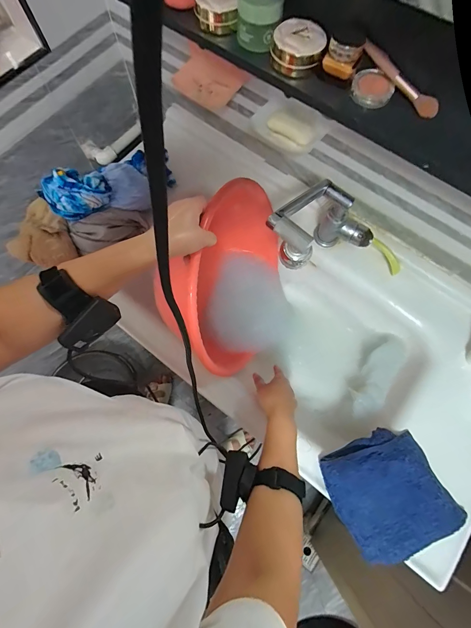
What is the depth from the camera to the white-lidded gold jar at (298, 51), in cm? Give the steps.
Edges: (297, 17), (297, 78)
Actual span across the line of sight: about 8.6 cm
Apparent span = 78 - 17 = 61 px
Focal length: about 300 px
Depth = focal length * actual span / apparent span = 300 * 8.6 / 61 = 42.3 cm
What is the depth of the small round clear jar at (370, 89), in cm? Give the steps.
Edges: (350, 88), (395, 88)
Actual span across the line of sight: about 6.1 cm
Apparent span = 395 - 350 = 45 px
Depth = focal length * actual span / apparent span = 300 * 6.1 / 45 = 40.7 cm
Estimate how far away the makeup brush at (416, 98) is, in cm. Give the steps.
Edges: (363, 47), (437, 113)
Actual span across the line of sight: about 13.3 cm
Apparent span = sqrt((437 - 363)^2 + (113 - 47)^2) = 99 px
Depth = focal length * actual span / apparent span = 300 * 13.3 / 99 = 40.3 cm
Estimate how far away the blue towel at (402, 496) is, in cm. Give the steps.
Edges: (355, 440), (424, 549)
Actual span across the line of sight: about 22.0 cm
Apparent span = sqrt((424 - 355)^2 + (549 - 440)^2) = 129 px
Depth = focal length * actual span / apparent span = 300 * 22.0 / 129 = 51.2 cm
